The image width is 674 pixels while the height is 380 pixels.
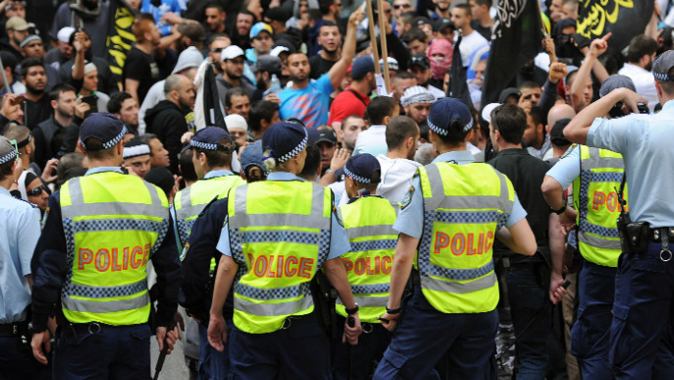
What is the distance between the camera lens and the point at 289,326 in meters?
12.7

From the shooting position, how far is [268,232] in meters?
12.5

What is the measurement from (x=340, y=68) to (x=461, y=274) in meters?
10.3

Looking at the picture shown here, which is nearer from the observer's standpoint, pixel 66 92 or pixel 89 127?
pixel 89 127

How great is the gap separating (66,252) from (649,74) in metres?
9.67

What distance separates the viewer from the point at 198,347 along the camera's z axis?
49.5 ft

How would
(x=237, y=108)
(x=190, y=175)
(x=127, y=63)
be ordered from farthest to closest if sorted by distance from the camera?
(x=127, y=63)
(x=237, y=108)
(x=190, y=175)

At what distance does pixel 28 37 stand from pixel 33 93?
326cm

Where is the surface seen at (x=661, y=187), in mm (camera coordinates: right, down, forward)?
(1605, -15, 12257)

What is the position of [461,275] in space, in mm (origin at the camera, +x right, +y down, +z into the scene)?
(648, 444, 12901)

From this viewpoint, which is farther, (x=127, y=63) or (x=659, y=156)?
(x=127, y=63)

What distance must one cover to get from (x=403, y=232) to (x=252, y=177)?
174 centimetres

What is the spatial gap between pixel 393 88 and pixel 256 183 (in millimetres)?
10161

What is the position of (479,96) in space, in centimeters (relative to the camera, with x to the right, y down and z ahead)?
(138, -91, 2414)

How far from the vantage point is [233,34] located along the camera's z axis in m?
32.7

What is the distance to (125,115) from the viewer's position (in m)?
22.5

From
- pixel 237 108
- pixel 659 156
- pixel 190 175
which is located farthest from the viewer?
pixel 237 108

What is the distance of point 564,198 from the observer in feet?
54.2

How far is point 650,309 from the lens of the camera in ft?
40.5

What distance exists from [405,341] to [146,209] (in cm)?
152

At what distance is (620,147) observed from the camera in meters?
12.4

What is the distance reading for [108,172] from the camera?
13.0 m

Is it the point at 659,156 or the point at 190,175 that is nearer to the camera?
the point at 659,156
